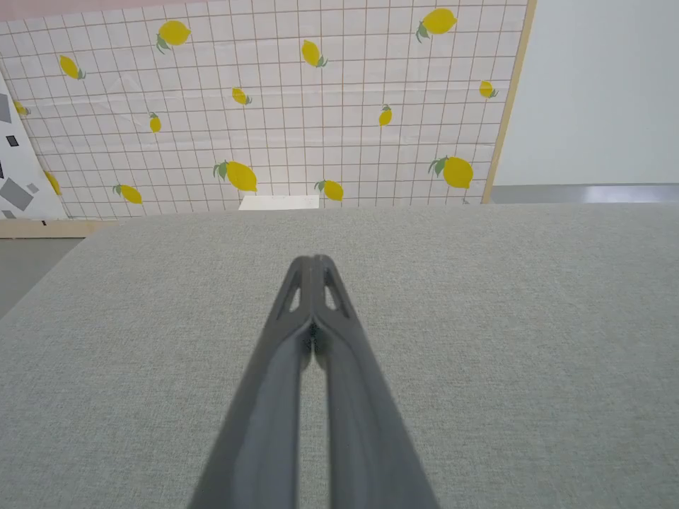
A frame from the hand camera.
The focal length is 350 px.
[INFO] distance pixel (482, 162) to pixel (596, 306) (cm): 72
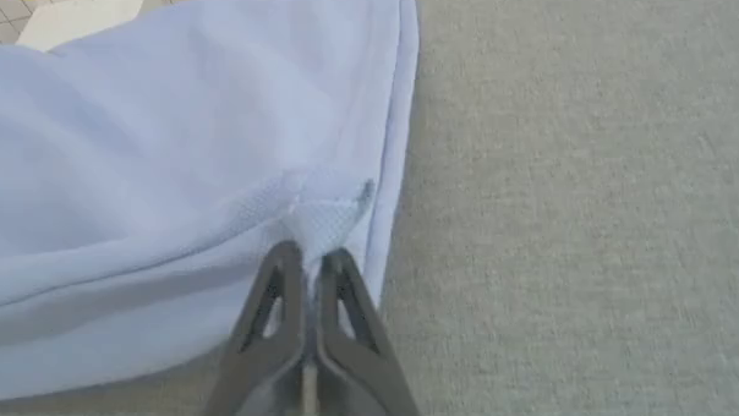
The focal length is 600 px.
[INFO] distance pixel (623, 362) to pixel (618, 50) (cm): 16
